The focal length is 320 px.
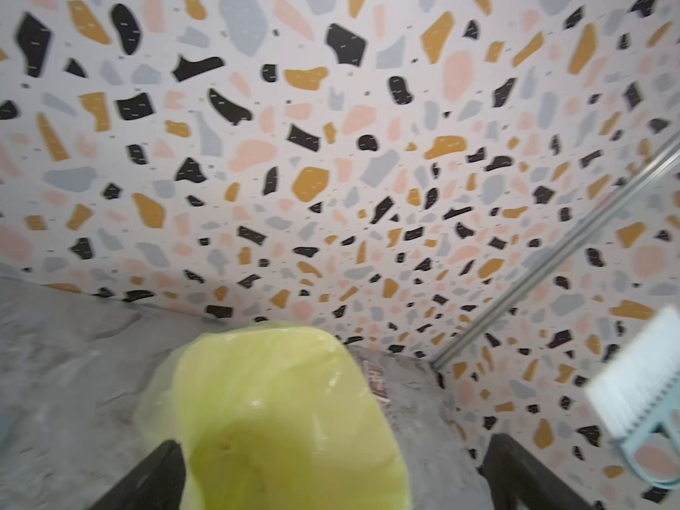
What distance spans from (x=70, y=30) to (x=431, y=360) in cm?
100.9

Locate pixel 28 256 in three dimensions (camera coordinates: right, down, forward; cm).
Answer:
(-47.9, 0.2, 48.6)

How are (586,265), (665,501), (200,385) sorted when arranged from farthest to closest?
(586,265), (665,501), (200,385)

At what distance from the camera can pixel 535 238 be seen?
739 mm

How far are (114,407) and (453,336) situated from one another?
819mm

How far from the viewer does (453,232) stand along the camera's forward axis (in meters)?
0.676

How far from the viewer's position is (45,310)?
0.491m

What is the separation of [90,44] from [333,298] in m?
0.542

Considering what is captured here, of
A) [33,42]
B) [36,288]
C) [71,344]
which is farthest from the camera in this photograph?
[36,288]

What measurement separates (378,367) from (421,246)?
0.993 feet

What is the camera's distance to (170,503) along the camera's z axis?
80 millimetres

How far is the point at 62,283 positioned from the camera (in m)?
0.529

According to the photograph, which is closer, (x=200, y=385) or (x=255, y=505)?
(x=200, y=385)

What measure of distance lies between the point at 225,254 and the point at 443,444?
634 millimetres

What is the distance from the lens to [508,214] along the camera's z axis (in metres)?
0.677

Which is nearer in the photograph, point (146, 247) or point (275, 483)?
point (275, 483)

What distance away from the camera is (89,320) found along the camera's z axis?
1.692 feet

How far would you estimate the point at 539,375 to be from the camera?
2.475 feet

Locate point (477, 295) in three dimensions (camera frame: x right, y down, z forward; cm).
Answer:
(36.0, 10.3, 84.0)

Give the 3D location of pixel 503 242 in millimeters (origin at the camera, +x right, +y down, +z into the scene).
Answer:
(366, -23, 727)

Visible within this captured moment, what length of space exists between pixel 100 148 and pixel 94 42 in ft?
0.384

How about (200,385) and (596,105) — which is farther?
(596,105)

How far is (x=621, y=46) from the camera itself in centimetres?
51.1
